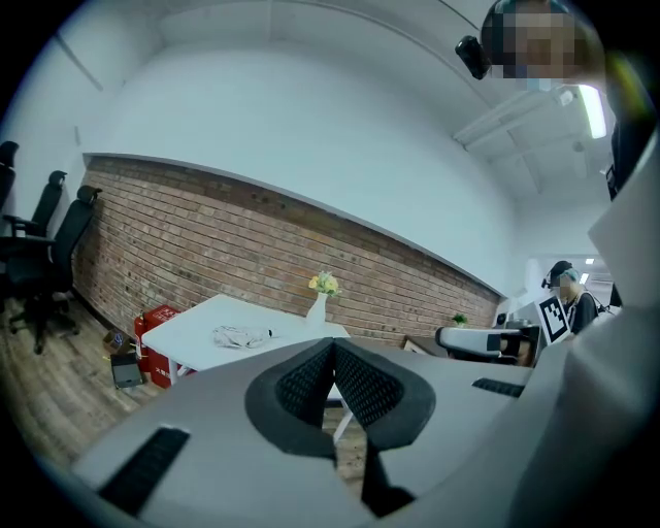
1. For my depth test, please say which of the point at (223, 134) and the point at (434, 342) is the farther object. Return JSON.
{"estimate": "point at (434, 342)"}
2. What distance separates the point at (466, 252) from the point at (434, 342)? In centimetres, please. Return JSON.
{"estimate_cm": 81.3}
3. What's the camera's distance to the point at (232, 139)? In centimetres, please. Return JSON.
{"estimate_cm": 65.2}
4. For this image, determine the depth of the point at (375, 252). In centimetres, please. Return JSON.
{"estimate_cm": 102.9}
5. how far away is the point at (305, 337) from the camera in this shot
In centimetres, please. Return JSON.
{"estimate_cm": 67.1}
